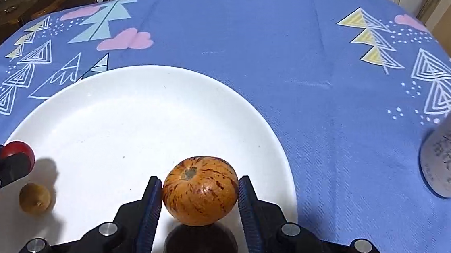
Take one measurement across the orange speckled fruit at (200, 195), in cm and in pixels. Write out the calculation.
True size ≈ 3.4 cm
Edges: (200, 156), (200, 225)
Size in the image = 225 − 156 = 69 px
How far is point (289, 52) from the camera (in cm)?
26.8
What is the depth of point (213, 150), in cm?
18.9
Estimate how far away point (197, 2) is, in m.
0.356
